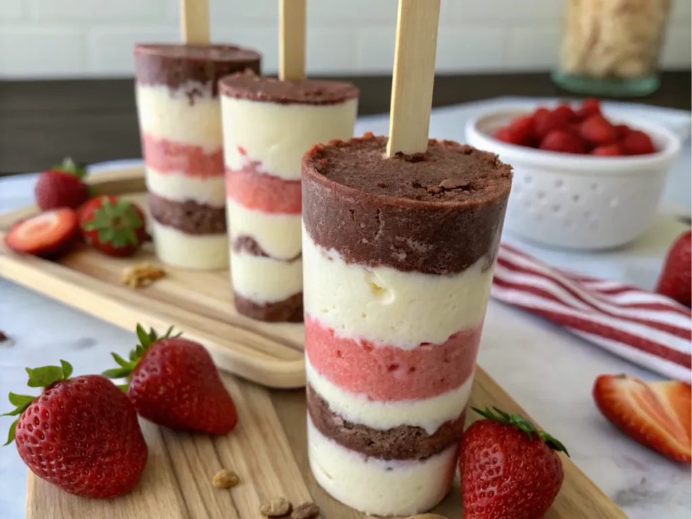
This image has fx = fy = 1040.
How far back from the lens is the layered frozen dessert located at x=274, y=180 (centimeters)?
36.0 cm
Does the whole strawberry located at x=176, y=384 measure less than 1 cm from side to side?
no
Depth of the whole strawberry located at x=176, y=384 from the viewer (centimeters)?
32.0 cm
How long do you think the crumb on board located at x=141, y=275 is (centimeters)?
1.8 cm
Does the bowl of strawberries located at x=578, y=171 fit in 5 cm of space side to side?
no
Report the longest visible dimension of the chocolate layer located at x=406, y=204. [centimeters]
5.5 cm
